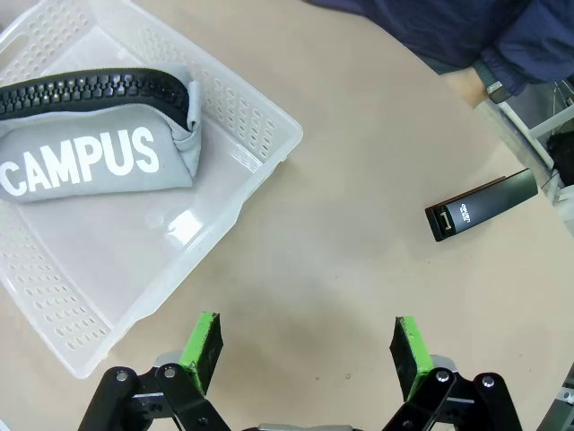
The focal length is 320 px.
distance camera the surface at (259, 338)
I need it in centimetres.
24.6 cm.
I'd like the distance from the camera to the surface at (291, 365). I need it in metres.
It's roughly 0.245 m from the lens.
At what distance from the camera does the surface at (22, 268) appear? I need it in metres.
Maybe 0.184 m.
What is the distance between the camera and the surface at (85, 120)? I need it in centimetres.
It's 17.8 cm away.
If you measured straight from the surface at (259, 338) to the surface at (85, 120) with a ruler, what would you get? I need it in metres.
approx 0.206 m
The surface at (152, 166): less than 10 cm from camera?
No
